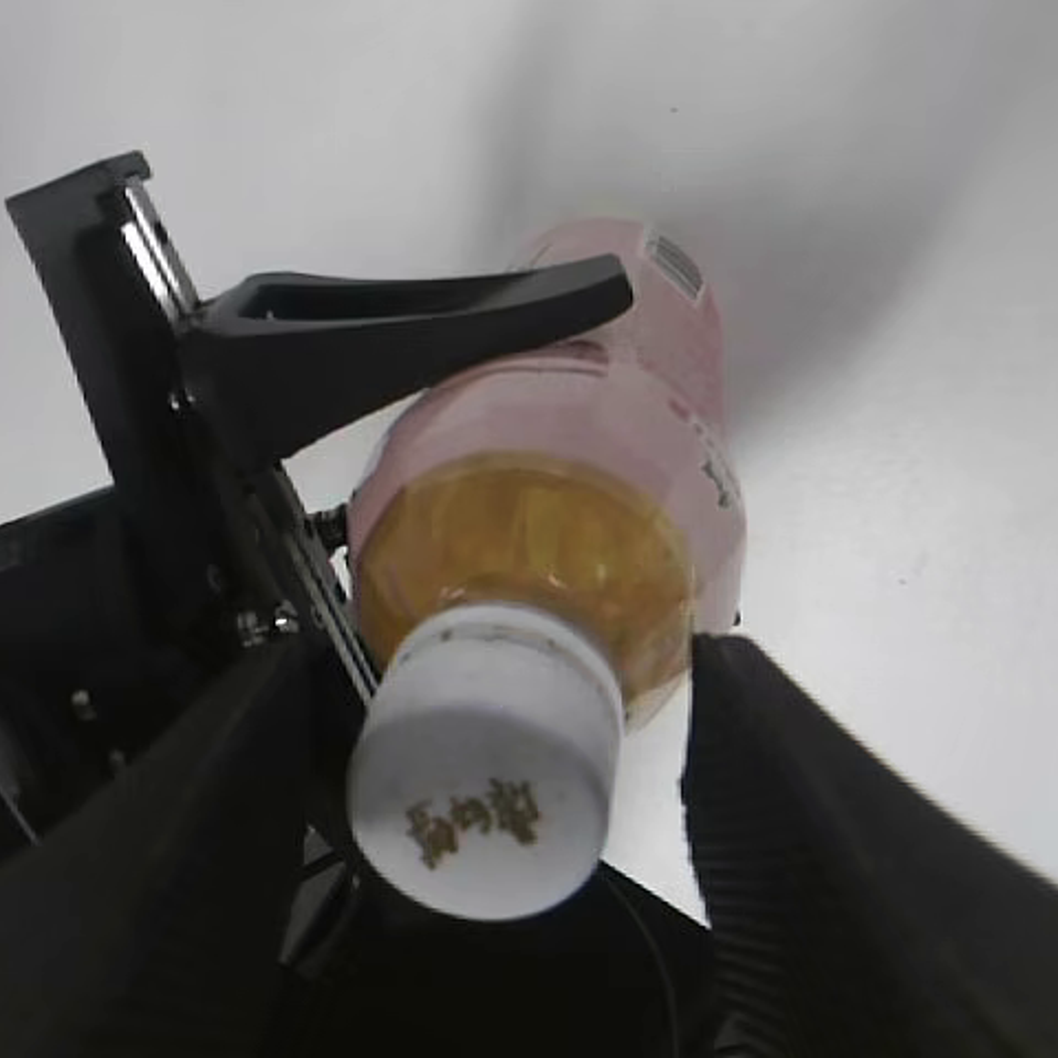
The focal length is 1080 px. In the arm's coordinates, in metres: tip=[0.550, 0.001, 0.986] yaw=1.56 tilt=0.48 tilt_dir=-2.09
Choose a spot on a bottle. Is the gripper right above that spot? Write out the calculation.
Bottle: at (558, 499)
Where the gripper would land: (497, 716)
Gap right in the image ≈ -0.001 m
Gap up in the image ≈ 0.021 m
Image right, in the arm's axes = (cos(yaw), sin(yaw)) = (cos(1.56), sin(1.56)) = (0.011, 1.000)
Image up, in the arm's axes = (-sin(yaw), cos(yaw)) = (-1.000, 0.011)
Move = gap right × image right + gap up × image up = -0.001 × (0.011, 1.000) + 0.021 × (-1.000, 0.011) = (-0.021, -0.001) m
New position = tip + move = (0.550, 0.001) + (-0.021, -0.001) = (0.529, 0.000) m
Length of the move = √((-0.021)² + (-0.001)²) = 0.021 m
Lined up (within 0.02 m)? 0.021 ≥ 0.02, so no
